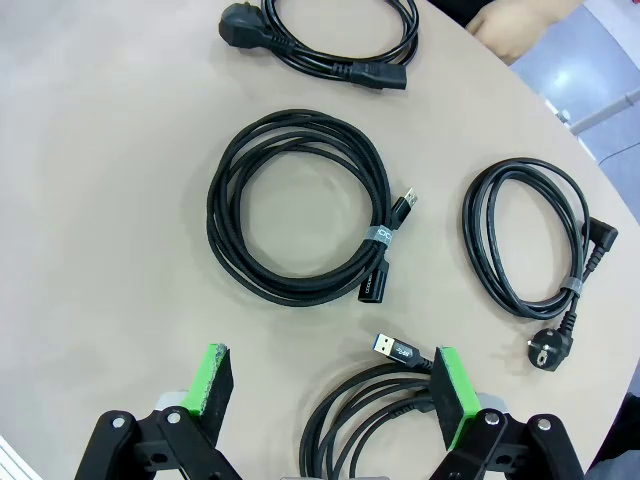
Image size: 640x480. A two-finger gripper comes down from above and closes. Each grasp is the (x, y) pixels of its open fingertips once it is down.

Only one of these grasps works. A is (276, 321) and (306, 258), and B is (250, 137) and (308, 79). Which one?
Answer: A

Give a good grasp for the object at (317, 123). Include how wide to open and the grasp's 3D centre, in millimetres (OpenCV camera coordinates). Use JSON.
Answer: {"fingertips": [[348, 232], [400, 264]], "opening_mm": 45, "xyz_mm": [39, 1, 261]}

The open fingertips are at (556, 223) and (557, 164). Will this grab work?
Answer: Yes

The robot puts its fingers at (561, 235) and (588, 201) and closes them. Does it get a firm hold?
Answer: Yes

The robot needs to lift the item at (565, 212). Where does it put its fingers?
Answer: [[552, 272], [580, 307]]

